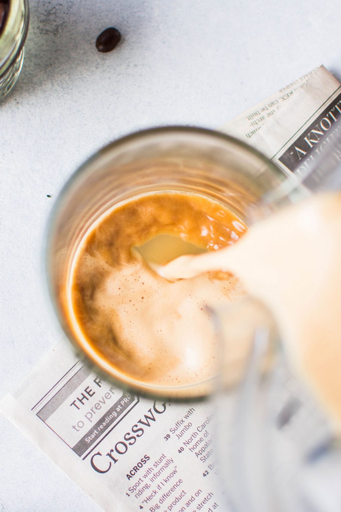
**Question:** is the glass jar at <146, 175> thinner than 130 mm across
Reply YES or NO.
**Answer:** YES.

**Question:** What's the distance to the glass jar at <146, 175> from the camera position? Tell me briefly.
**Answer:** Roughly 228 mm from the viewpoint.

